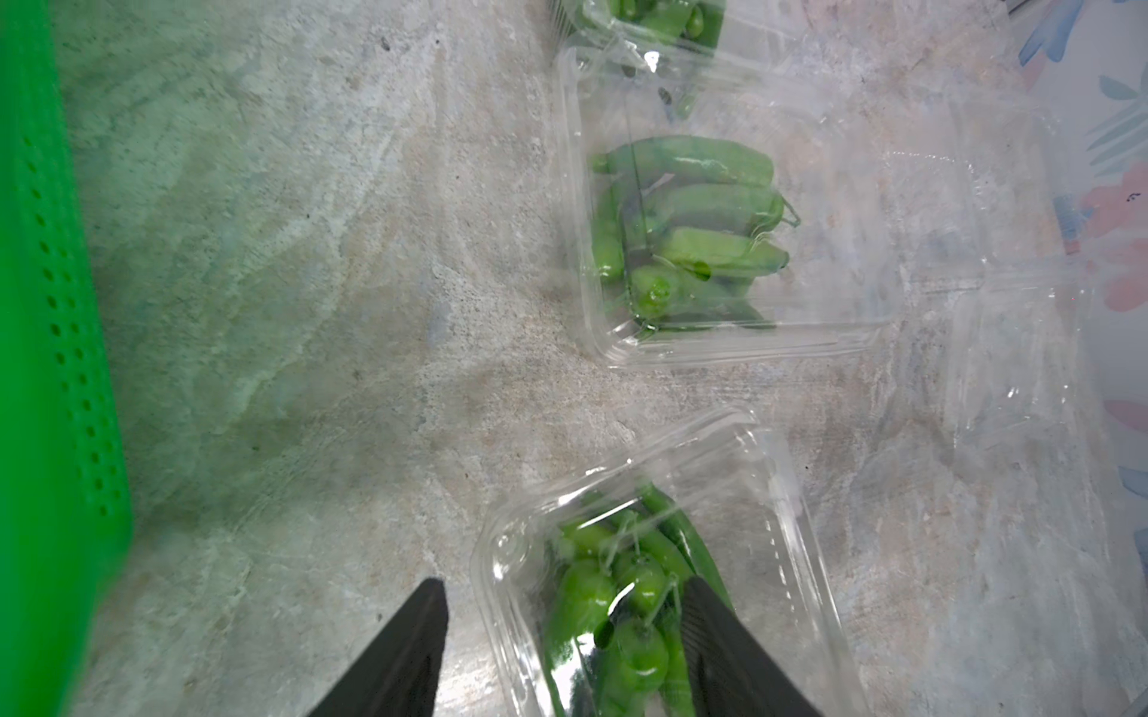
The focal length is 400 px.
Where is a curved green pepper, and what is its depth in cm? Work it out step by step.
Location: (707, 160)
Edges: (592, 159), (772, 162)
Size in the image = sqrt((772 - 592)^2 + (162 - 159)^2) = 180 px
True size ≈ 10.0 cm
Depth = focal length * true size / size in the image = 400 * 10.0 / 180 = 22.2 cm
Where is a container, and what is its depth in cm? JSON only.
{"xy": [715, 461], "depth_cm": 23.2}
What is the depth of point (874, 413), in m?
0.29
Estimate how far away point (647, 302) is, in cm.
17.6
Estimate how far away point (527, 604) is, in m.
0.18
